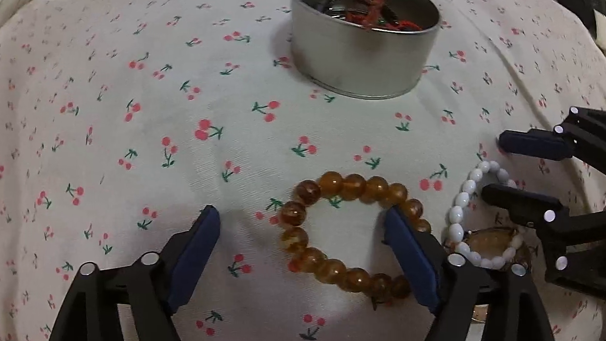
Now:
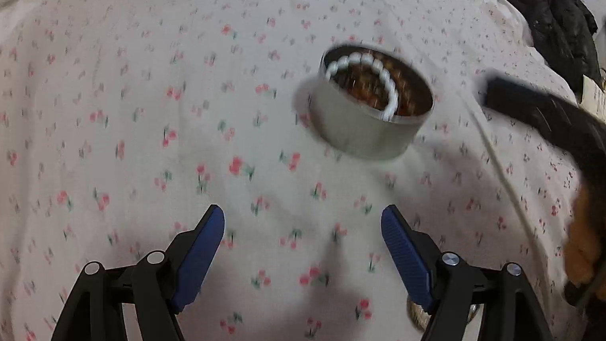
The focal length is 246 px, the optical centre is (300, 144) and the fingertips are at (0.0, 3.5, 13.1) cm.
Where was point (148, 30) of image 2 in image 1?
[117, 15]
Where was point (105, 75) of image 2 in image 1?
[74, 67]
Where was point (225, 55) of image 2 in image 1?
[191, 15]
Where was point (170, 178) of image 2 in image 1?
[136, 156]
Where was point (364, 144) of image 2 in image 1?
[362, 80]
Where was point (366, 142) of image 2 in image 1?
[365, 76]
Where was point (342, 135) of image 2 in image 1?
[332, 72]
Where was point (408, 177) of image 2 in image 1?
[426, 115]
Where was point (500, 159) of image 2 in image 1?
[530, 90]
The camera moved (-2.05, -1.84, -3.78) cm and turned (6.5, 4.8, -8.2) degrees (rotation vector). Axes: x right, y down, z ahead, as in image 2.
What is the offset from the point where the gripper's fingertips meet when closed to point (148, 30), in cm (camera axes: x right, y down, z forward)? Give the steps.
In image 1: (117, 15)
Lens distortion: too large to triangulate
Depth by eye ≈ 22.5 cm
Right of the camera ≈ -17.9 cm
Down from the camera ≈ -13.3 cm
From the fingertips = (right, down, depth) − fingertips = (-17.9, -13.3, 22.5) − (0.0, 3.5, 13.1) = (-17.9, -16.8, 9.4) cm
Would closing now pinch that exact spot? no
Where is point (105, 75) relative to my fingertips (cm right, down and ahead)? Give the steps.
In image 1: (74, 67)
Lens distortion: too large to triangulate
Depth by eye ≈ 17.7 cm
Right of the camera ≈ -19.2 cm
Down from the camera ≈ -6.7 cm
From the fingertips = (right, down, depth) − fingertips = (-19.2, -6.7, 17.7) − (0.0, 3.5, 13.1) = (-19.2, -10.2, 4.6) cm
Would closing now pinch that exact spot? no
